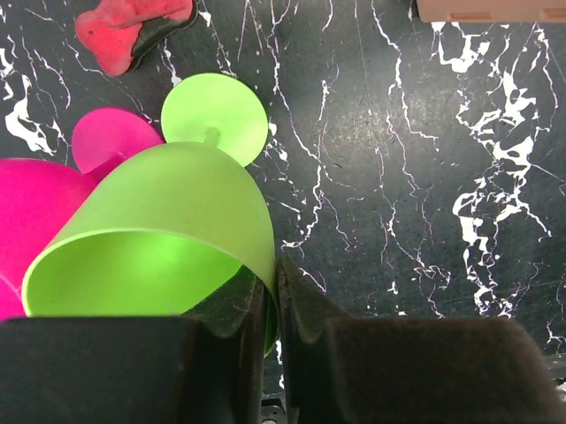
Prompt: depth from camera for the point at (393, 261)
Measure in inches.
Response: 11.9 inches

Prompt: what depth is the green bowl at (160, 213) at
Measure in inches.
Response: 3.8 inches

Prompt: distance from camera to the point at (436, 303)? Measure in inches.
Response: 12.8 inches

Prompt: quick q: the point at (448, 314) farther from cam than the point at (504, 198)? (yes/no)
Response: yes

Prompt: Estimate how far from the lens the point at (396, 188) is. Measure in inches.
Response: 10.6 inches

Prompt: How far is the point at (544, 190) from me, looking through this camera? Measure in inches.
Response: 10.4 inches

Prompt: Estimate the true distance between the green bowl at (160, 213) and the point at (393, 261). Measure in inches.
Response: 9.8 inches

